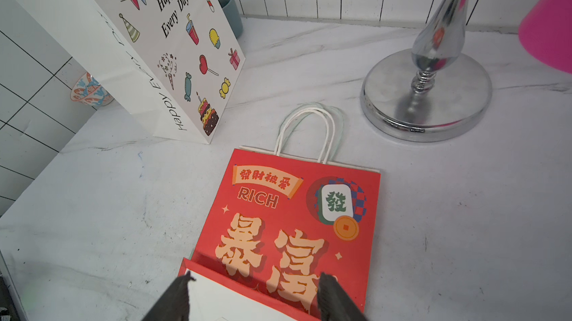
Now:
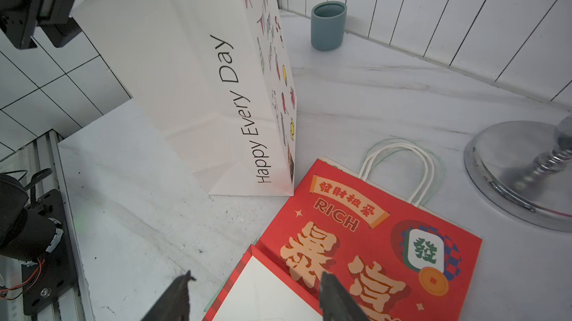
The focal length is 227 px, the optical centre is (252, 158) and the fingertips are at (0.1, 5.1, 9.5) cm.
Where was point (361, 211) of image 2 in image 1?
[279, 186]
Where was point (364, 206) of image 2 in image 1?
[281, 179]
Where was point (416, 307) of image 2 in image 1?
[335, 257]
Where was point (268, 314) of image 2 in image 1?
[213, 318]
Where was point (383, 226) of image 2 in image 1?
[299, 193]
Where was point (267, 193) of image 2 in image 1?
[198, 200]
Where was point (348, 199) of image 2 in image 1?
[266, 179]
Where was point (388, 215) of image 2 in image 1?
[302, 181]
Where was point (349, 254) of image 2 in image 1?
[273, 231]
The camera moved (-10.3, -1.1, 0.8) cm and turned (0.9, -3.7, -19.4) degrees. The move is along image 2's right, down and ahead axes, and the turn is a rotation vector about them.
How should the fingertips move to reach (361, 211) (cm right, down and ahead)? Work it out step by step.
In image 1: (279, 186)
Lens distortion: small
With the camera's turn undone = (279, 186) rotated by (-0.9, 3.7, 19.4) degrees = (282, 200)
Disparity in x = 282 − 361 = -79 px
Pixels from centre = 282 − 252 = 30 px
Depth = (focal length × move right − pixels from centre × move ahead) ÷ disparity = (227 × (-10.3) − 30 × 0.8) ÷ (-79) = (-2338.1 − 24) ÷ (-79) = -2362.1 ÷ (-79) = 29.9 cm
Right of the camera ≈ 14.4 cm
Down from the camera ≈ 6.5 cm
Offset = (right, down, depth) − fingertips = (14.4, 6.5, 29.9) − (0.1, 5.1, 9.5) = (14.3, 1.4, 20.4) cm
Would the fingertips close on that exact spot? no
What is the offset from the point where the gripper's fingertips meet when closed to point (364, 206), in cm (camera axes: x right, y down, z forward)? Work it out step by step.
In image 1: (281, 179)
Lens distortion: small
With the camera's turn undone = (281, 179) rotated by (-0.9, 3.7, 19.4) degrees = (286, 194)
Disparity in x = 286 − 364 = -78 px
Pixels from centre = 286 − 252 = 34 px
Depth = (focal length × move right − pixels from centre × move ahead) ÷ disparity = (227 × (-10.3) − 34 × 0.8) ÷ (-78) = (-2338.1 − 27.2) ÷ (-78) = -2365.3 ÷ (-78) = 30.3 cm
Right of the camera ≈ 15.0 cm
Down from the camera ≈ 5.9 cm
Offset = (right, down, depth) − fingertips = (15.0, 5.9, 30.3) − (0.1, 5.1, 9.5) = (14.9, 0.8, 20.8) cm
Would the fingertips close on that exact spot? no
